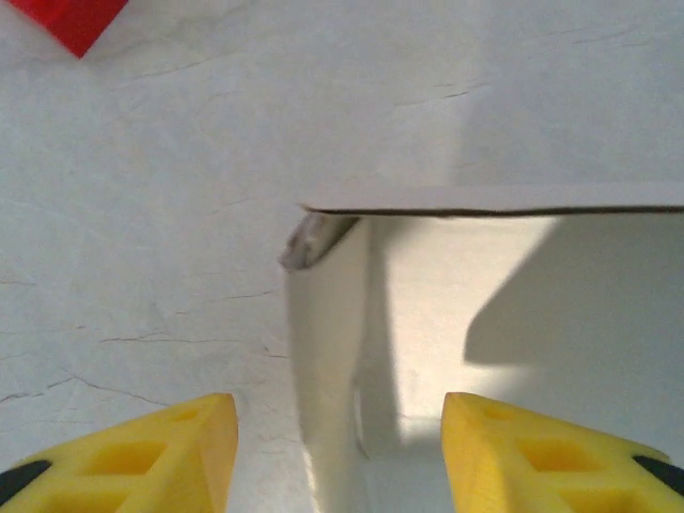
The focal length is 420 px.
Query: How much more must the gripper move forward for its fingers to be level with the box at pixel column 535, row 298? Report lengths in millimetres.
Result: 55
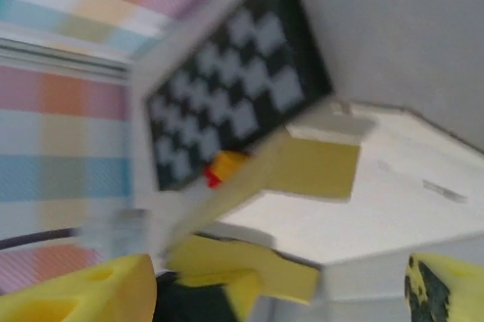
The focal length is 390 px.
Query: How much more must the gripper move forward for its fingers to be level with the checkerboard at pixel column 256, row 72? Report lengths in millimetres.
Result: 402
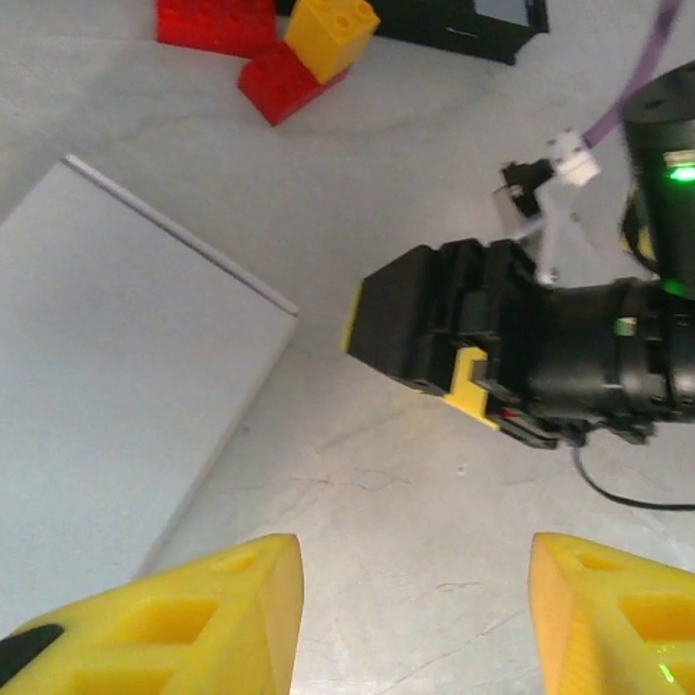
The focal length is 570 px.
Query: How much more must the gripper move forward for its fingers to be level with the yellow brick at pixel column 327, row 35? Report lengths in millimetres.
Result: 274
